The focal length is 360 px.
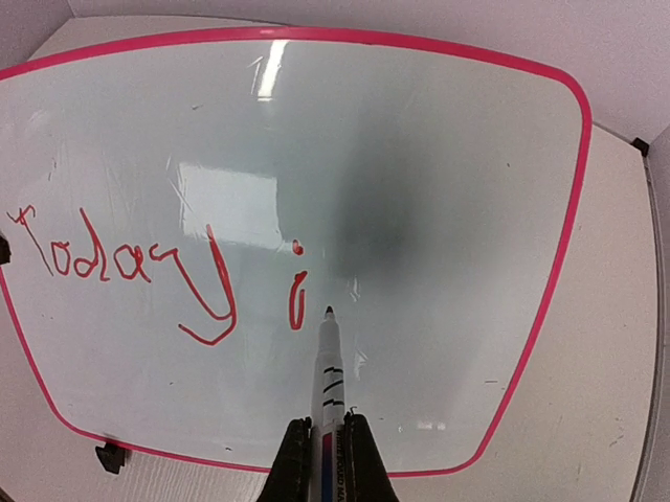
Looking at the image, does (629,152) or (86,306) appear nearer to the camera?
(86,306)

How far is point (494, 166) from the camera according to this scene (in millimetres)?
154

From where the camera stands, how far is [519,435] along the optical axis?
0.26 meters

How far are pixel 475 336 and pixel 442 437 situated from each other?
88 mm

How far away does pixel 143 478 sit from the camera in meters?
0.24

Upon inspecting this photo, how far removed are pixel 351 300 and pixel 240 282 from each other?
0.06 m

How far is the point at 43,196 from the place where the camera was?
16.3 centimetres

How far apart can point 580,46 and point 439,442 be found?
21.17 inches

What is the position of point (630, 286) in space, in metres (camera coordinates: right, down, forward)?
(0.354, 0.043, 0.317)

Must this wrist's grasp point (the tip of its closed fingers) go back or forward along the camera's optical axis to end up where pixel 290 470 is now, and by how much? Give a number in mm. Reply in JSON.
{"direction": "back", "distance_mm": 25}

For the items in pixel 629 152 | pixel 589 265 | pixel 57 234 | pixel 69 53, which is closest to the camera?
pixel 69 53

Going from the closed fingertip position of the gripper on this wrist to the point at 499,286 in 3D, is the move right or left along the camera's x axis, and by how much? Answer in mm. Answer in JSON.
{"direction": "right", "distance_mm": 92}

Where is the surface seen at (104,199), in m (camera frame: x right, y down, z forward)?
(-0.118, -0.026, 0.164)

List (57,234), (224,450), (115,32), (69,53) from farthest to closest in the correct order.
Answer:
(115,32) > (224,450) > (57,234) > (69,53)

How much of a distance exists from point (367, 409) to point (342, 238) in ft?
0.37

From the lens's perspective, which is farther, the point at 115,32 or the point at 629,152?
the point at 115,32

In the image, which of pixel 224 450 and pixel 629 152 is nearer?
pixel 224 450

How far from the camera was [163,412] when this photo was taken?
216 mm

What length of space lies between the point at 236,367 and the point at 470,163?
0.548 ft

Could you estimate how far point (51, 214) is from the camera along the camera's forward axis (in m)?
0.17

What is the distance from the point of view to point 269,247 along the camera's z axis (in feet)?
0.56

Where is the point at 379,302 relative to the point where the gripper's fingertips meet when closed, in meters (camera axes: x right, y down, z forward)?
(0.027, -0.025, 0.087)

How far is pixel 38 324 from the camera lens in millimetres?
195

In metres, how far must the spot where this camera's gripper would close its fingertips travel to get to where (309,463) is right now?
0.02

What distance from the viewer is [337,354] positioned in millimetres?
124

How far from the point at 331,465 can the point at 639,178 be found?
1.869ft

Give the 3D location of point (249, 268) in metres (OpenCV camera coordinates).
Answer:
(-0.039, 0.009, 0.175)
